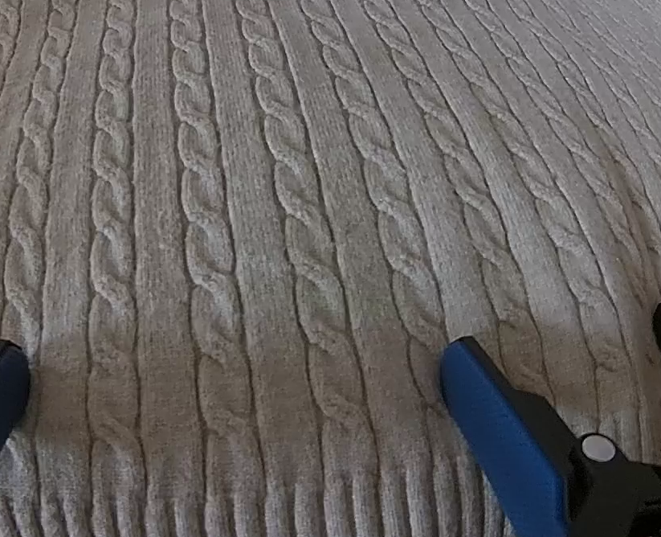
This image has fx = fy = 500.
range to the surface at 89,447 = 95 millimeters
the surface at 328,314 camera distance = 120 millimeters
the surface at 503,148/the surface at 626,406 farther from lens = The surface at 503,148
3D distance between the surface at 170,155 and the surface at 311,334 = 66 millimeters
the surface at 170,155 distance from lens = 134 millimeters
